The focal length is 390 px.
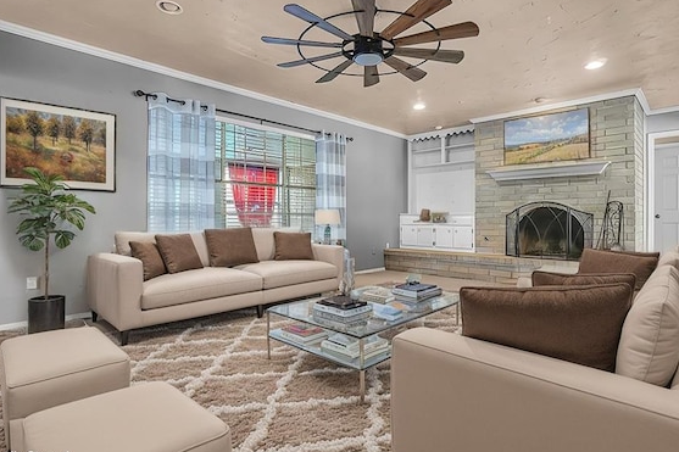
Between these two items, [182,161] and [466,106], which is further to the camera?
[466,106]

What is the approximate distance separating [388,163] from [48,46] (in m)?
4.82

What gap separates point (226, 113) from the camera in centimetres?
455

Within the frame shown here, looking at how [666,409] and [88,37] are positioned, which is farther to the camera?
[88,37]

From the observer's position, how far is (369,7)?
6.99 ft

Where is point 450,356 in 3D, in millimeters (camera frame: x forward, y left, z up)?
(1177, -340, -397)

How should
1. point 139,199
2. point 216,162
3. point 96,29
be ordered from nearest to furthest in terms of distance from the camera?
point 96,29 < point 139,199 < point 216,162

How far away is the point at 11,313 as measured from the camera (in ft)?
10.6

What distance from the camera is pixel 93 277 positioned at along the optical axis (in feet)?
10.9

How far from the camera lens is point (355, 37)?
8.08ft

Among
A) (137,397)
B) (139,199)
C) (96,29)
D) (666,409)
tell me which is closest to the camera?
(666,409)

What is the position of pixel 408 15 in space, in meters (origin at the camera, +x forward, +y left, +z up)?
(2.20, -0.40, 1.22)

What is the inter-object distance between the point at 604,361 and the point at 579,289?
0.20 m

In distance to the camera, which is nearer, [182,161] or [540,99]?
[182,161]

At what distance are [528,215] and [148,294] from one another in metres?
4.96

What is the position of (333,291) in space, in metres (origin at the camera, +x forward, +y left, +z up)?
(4.30, 0.06, -0.73)

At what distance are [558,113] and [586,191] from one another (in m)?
1.10

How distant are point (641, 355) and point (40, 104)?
4.25 metres

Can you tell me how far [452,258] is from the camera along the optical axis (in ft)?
19.6

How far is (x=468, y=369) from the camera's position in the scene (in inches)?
44.5

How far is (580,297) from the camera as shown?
1.10 meters

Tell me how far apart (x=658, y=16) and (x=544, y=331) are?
310 cm

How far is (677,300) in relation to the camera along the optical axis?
3.63 ft
